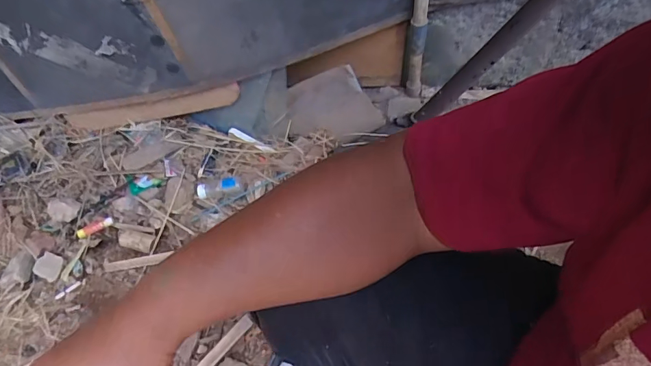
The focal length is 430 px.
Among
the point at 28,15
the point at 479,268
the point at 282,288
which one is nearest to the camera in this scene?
the point at 282,288

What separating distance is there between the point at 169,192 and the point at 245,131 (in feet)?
0.721

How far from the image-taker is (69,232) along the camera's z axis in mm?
934

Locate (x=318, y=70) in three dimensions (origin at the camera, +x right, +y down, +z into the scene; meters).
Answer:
(-0.016, -0.248, 0.950)

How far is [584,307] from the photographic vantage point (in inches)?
11.00

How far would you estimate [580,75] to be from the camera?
26.3 cm

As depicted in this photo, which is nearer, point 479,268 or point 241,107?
point 479,268

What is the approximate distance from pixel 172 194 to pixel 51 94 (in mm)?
366

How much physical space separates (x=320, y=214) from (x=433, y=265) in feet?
0.396

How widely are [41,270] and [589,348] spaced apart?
97.3 cm

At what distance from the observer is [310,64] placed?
3.044 ft

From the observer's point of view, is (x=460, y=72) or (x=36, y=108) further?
(x=36, y=108)

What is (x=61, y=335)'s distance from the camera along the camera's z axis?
832mm

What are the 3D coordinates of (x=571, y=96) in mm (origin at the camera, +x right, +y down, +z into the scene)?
(147, -52, 259)

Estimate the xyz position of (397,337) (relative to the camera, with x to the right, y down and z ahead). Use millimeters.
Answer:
(64, 137, 383)

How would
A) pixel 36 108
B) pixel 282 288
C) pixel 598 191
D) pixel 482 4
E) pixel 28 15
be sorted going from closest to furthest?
pixel 598 191 < pixel 282 288 < pixel 28 15 < pixel 482 4 < pixel 36 108

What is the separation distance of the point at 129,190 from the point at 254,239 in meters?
0.756

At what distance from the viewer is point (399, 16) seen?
92.0 centimetres

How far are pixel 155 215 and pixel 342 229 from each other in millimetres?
719

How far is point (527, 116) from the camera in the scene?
0.276 meters

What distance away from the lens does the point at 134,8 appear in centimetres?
77.5

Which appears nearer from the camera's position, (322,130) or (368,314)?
(368,314)

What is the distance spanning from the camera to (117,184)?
37.78 inches
